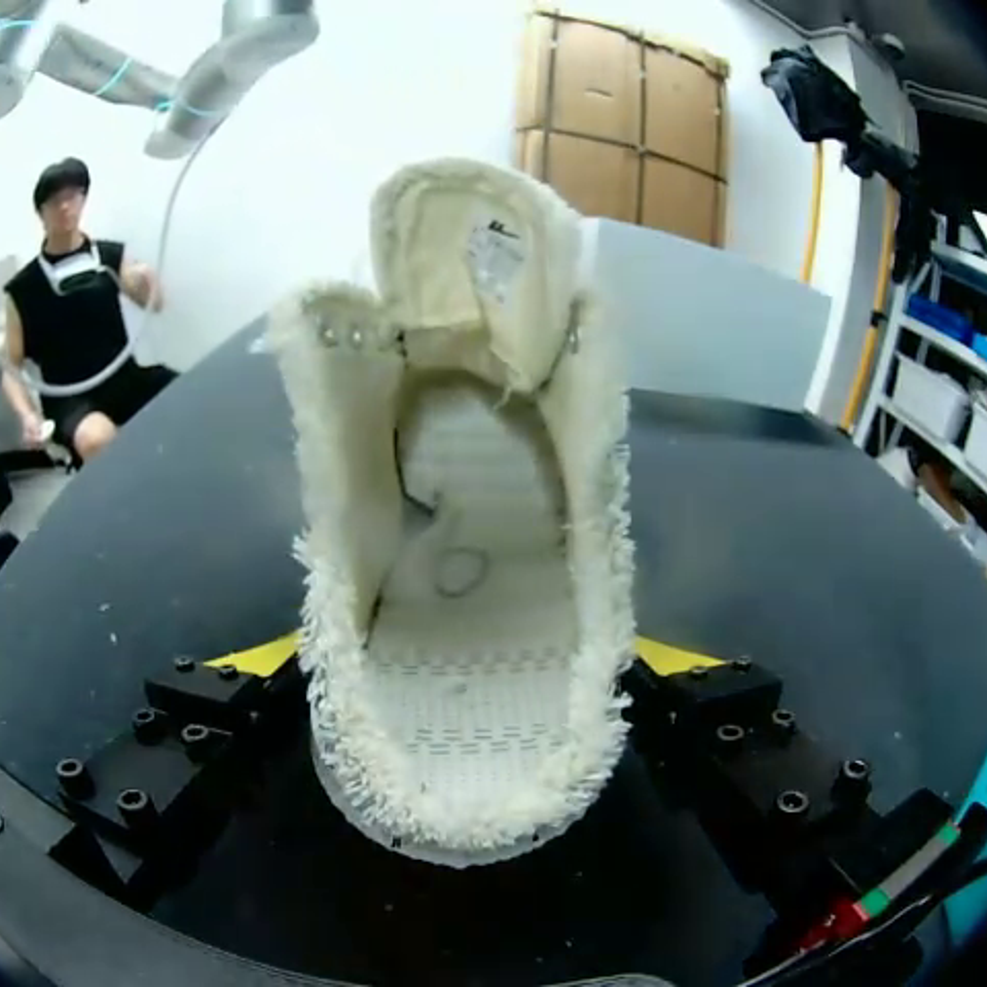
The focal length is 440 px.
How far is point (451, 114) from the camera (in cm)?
105.5
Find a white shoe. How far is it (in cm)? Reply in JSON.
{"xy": [510, 710], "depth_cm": 9.7}
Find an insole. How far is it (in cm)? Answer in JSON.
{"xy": [473, 632], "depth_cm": 12.5}
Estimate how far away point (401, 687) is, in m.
0.10
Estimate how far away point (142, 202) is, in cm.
104.6
